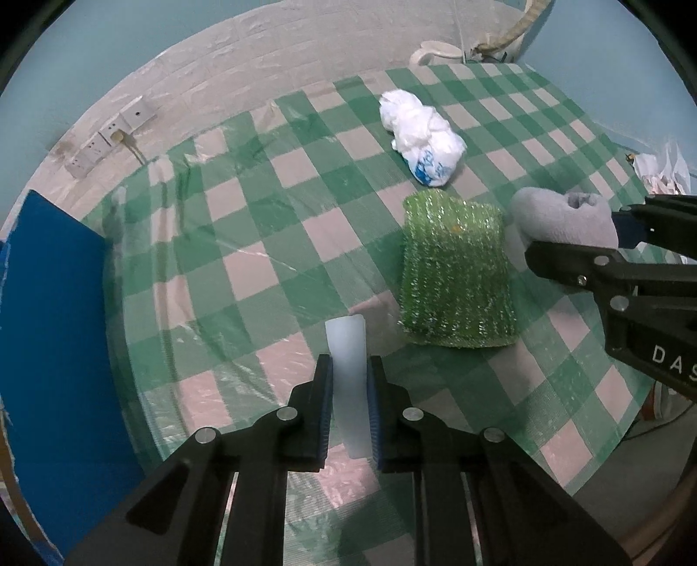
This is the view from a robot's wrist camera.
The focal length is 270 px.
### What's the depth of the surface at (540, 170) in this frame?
19.0 centimeters

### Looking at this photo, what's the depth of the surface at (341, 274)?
16.7 centimeters

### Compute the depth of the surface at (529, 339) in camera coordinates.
14.3 centimeters

